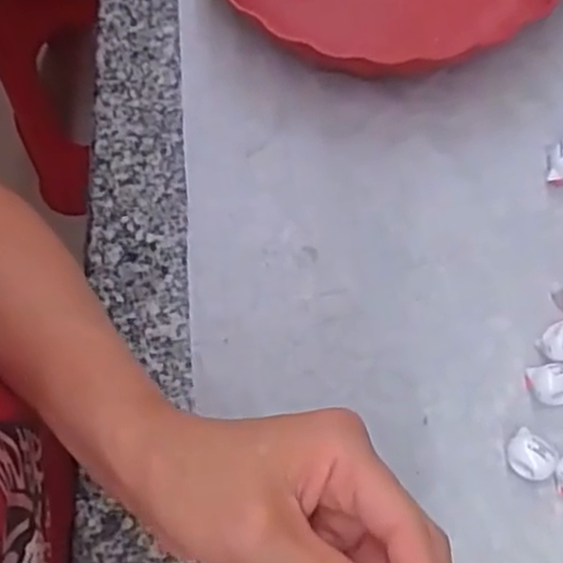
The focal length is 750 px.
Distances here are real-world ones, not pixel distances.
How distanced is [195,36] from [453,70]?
0.538 feet

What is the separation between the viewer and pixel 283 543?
23.2 centimetres

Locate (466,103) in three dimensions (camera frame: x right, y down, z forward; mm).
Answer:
(114, -109, 470)

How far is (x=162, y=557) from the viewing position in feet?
1.265

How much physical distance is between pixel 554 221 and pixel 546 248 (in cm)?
1.9

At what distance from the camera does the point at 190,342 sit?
16.54 inches

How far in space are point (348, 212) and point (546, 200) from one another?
11.8 cm

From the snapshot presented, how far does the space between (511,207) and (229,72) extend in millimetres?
193

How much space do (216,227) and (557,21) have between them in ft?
0.835

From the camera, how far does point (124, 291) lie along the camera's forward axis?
1.439 ft

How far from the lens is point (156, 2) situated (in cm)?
51.0

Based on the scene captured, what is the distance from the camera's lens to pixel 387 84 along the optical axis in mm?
470

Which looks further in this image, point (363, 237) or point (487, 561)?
point (363, 237)

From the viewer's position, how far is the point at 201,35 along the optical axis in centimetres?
49.3

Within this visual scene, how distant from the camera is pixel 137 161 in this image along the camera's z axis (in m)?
0.469

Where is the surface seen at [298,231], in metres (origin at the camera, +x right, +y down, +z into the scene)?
(0.010, -0.028, 0.441)

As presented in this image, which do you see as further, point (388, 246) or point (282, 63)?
point (282, 63)

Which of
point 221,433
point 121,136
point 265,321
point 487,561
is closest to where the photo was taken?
point 221,433

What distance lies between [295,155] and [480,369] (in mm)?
167

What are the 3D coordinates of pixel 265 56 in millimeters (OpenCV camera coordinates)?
(-10, -140, 485)

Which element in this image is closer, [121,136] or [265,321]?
[265,321]

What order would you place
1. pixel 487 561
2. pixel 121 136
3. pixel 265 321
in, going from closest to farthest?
pixel 487 561 → pixel 265 321 → pixel 121 136

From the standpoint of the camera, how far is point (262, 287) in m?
0.429
